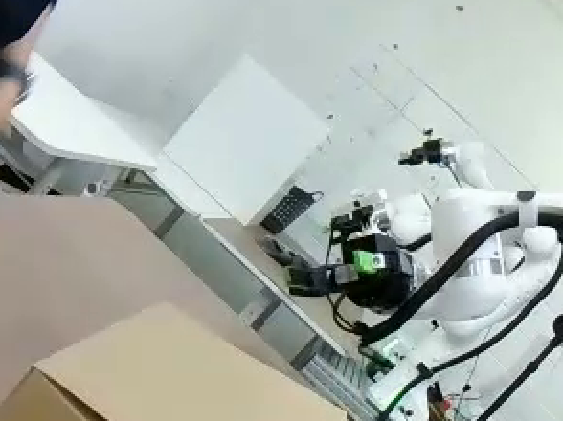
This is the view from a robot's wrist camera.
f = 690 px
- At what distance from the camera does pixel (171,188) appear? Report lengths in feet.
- Somewhere near 7 feet.
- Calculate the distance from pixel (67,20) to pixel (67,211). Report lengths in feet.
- About 5 feet apart.
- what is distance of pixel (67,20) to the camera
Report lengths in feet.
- Depth: 7 feet.
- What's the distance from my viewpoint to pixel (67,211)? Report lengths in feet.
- The camera is 3 feet from pixel (67,211).
